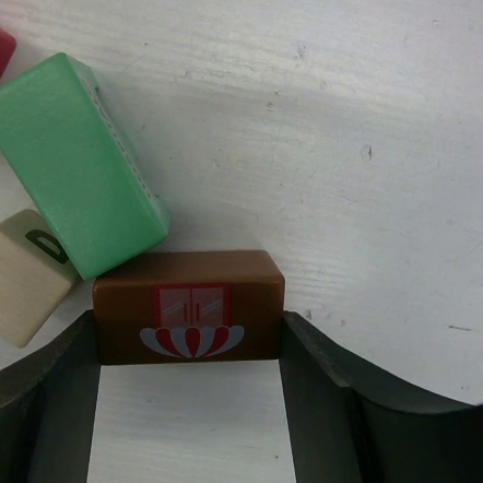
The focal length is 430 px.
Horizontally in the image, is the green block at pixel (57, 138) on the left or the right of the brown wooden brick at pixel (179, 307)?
left
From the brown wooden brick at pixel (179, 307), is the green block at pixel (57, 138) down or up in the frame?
up
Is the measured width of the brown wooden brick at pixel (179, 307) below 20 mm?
no
